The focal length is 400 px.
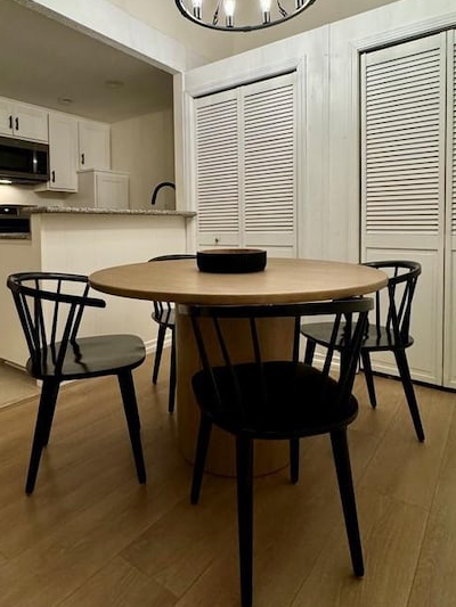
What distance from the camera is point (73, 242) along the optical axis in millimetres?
2488

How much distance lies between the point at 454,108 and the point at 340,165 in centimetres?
68

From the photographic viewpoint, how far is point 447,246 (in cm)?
232

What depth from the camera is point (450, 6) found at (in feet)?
6.60

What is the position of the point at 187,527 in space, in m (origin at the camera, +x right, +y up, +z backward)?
(-0.14, -0.70, -1.40)

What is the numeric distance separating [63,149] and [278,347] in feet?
13.7

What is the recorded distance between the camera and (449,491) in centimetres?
161

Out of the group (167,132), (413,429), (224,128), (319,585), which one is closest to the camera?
(319,585)

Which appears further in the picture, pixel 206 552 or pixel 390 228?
pixel 390 228

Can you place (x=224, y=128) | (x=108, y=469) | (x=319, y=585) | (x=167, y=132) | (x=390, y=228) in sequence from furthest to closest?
(x=167, y=132) → (x=224, y=128) → (x=390, y=228) → (x=108, y=469) → (x=319, y=585)

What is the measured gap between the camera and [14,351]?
8.47ft

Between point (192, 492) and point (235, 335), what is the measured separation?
0.56 metres

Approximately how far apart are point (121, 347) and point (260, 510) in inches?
30.5

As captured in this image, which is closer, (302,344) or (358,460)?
(358,460)

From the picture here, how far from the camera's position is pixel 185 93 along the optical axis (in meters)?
3.11

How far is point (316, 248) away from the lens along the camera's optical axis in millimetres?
2727

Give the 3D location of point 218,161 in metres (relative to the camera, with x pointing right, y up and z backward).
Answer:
(-0.09, 1.18, -3.06)

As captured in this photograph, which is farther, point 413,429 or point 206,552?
point 413,429

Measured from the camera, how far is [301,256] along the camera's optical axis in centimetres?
282

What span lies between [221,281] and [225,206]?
195 cm

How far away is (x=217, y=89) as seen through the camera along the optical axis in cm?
294

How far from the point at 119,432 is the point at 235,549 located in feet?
2.84

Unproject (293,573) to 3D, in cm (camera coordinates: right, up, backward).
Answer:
(17, -72, -125)
